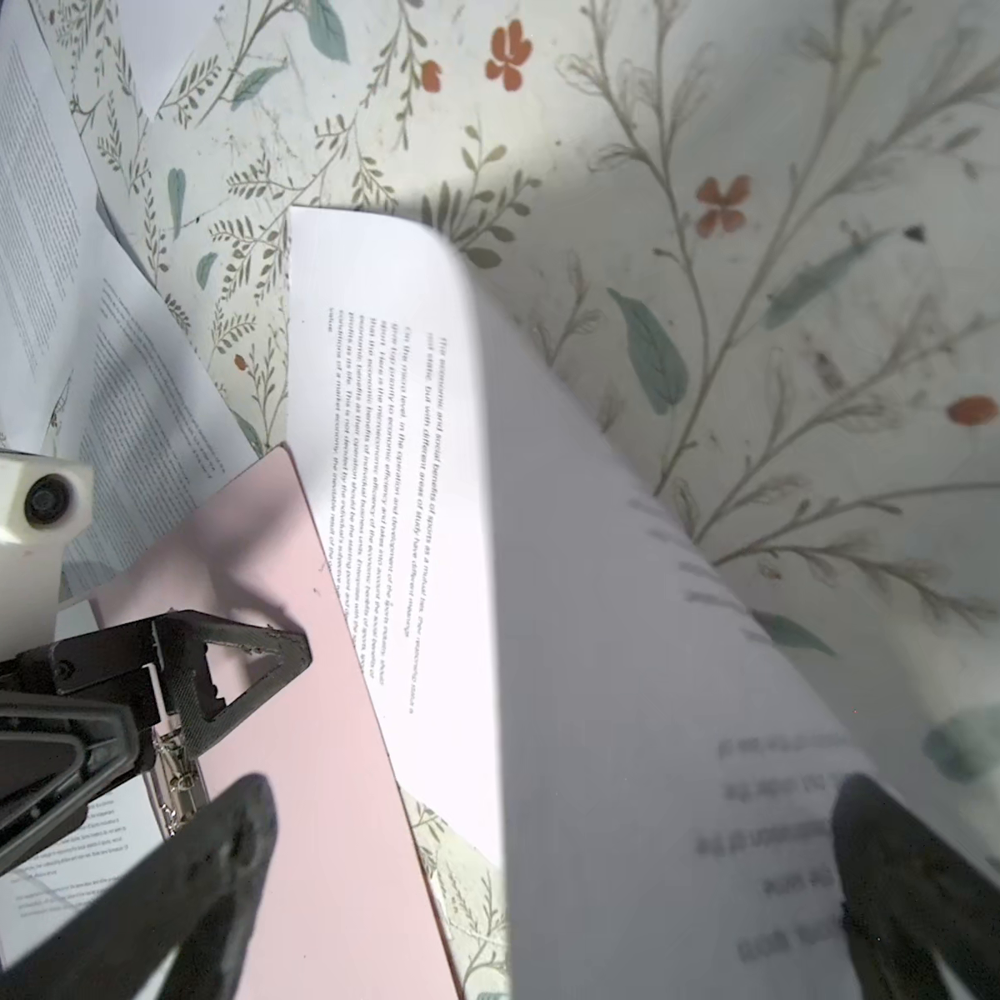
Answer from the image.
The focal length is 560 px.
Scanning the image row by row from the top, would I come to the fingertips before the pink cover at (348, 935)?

Yes.

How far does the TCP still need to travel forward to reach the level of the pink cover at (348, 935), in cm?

Approx. 9.8 cm.

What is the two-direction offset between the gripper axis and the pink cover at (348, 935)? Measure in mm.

Move the gripper 103 mm to the left and 229 mm down.

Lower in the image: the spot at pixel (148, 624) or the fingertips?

In the image, the fingertips appear lower than the spot at pixel (148, 624).

